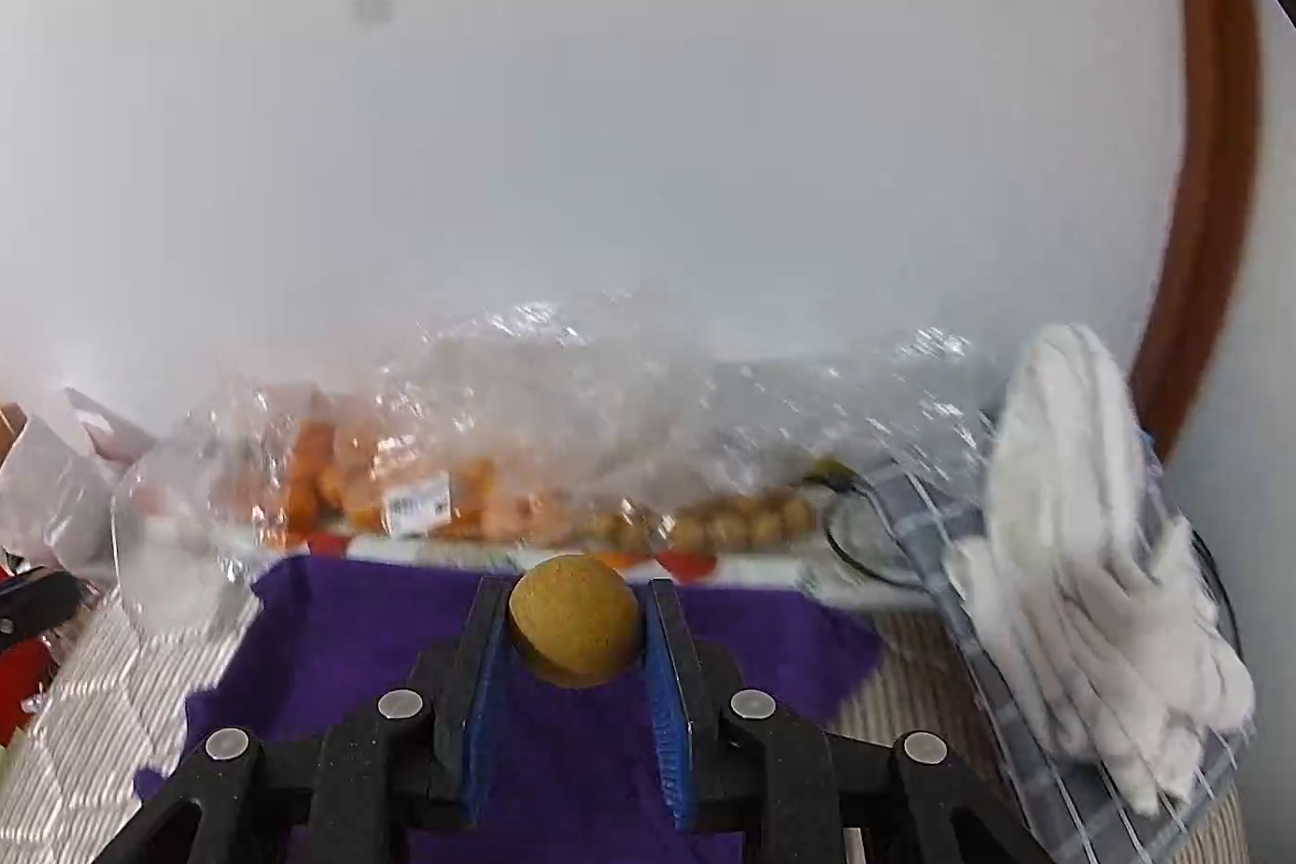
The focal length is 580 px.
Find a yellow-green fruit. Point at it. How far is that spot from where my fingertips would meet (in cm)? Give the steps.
Where the fingertips would meet: at (579, 607), depth: about 12.9 cm
Yellow-green fruit: at (577, 629), depth: about 10.3 cm
Ahead = object depth - fingertip depth = 10.3 - 12.9 = -2.6 cm
Right of the fingertips: about -0.1 cm
Down from the fingertips: about -0.3 cm
Distance = sqrt(ahead^2 + right^2 + down^2) = sqrt((-2.6)^2 + (-0.1)^2 + (-0.3)^2) = 2.6 cm
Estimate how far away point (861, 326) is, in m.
0.370
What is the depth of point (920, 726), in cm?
24.5
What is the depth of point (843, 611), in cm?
28.6
